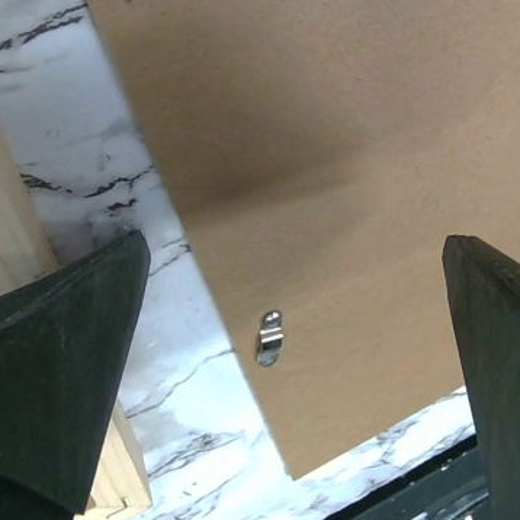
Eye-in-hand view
the board at <392, 39> lateral position vs fingertips (metres; use signs: + is right):
+0.025
the board at <392, 39> forward offset from the gripper tips along the gripper's pointing direction (metres):
0.043
left or right from the gripper to the small metal clip:
left
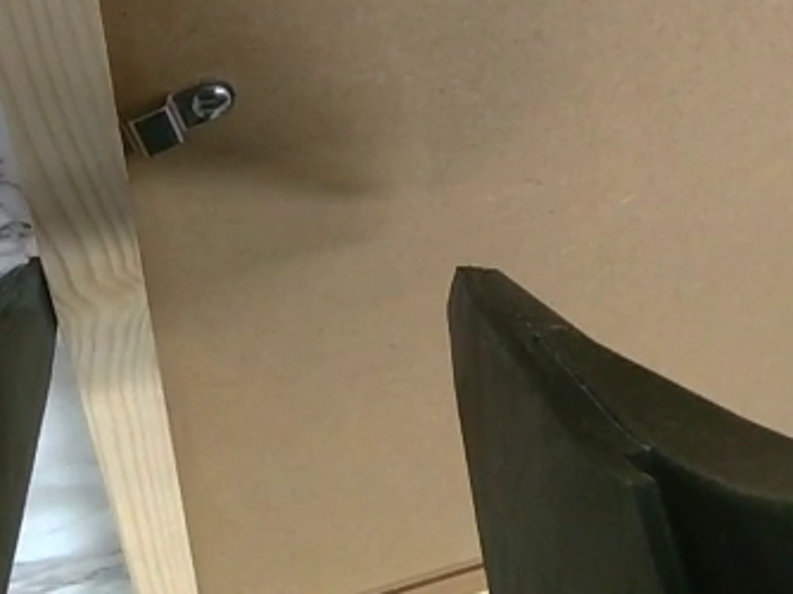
the small metal clip lateral position vs fingertips (metres; positive means right):
-0.017
the small metal clip forward offset from the gripper tips along the gripper's pointing direction (metres):
0.017
